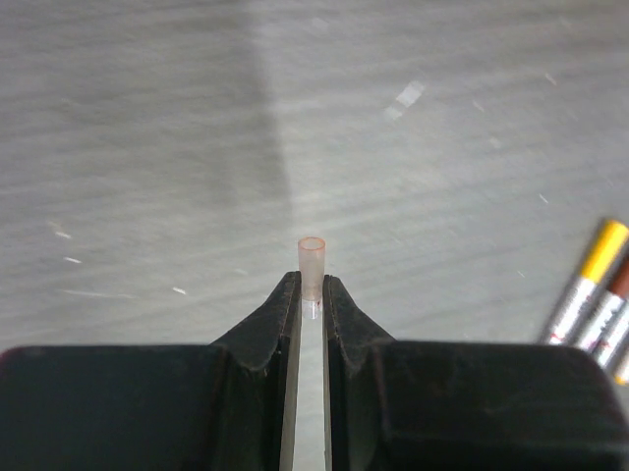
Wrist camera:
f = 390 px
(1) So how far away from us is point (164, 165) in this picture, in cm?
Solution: About 18.7 centimetres from the camera.
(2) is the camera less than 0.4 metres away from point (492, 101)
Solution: yes
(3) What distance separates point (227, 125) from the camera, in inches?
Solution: It's about 7.3 inches away.
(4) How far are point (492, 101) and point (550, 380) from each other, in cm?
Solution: It comes to 20.5 centimetres.
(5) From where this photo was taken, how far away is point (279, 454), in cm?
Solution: 8.1 centimetres from the camera.
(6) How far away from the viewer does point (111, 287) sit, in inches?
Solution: Its depth is about 8.2 inches.
